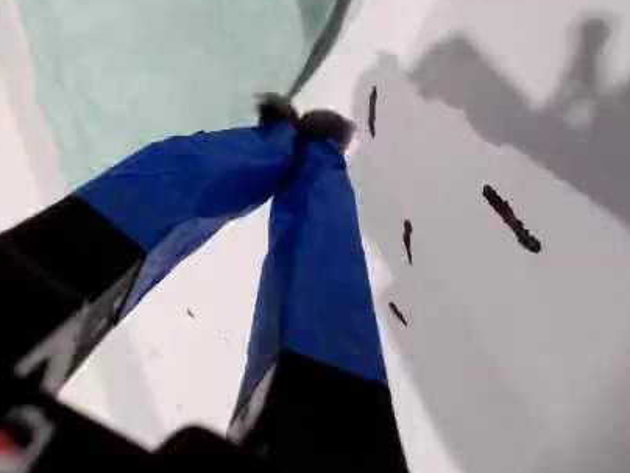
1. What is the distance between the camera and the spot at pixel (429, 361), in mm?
196
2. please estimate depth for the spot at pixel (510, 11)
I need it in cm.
16.3
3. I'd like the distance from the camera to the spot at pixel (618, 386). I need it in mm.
162
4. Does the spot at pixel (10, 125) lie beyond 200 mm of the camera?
Yes
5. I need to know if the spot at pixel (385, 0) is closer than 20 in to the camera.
Yes
